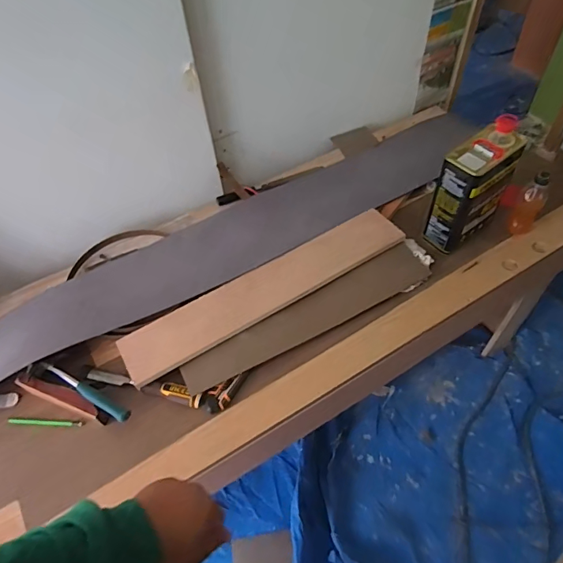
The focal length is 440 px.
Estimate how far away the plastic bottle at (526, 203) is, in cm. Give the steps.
Edge pixels: (544, 171), (514, 235)
Actual size ≈ 16.2 cm
Size in pixels = sqrt((544 - 514)^2 + (235 - 171)^2) = 71 px
Distance = focal length * actual size / size in pixels = 440 * 16.2 / 71 = 100.4 cm
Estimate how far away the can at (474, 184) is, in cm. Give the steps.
Edge pixels: (510, 114), (442, 253)
Actual size ≈ 34.1 cm
Size in pixels = sqrt((510 - 442)^2 + (253 - 114)^2) = 155 px
Distance = focal length * actual size / size in pixels = 440 * 34.1 / 155 = 96.8 cm
